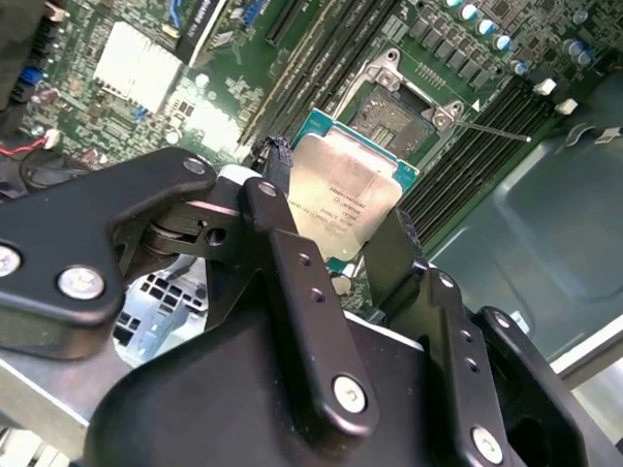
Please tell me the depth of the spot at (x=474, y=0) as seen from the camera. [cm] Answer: About 24.1 cm
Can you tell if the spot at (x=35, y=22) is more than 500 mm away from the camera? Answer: Nope
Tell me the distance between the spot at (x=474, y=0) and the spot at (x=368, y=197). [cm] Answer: About 17.2 cm
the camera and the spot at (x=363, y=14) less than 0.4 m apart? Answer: Yep
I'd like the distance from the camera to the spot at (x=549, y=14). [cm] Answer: About 24.4 cm
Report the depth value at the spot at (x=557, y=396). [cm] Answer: About 9.5 cm
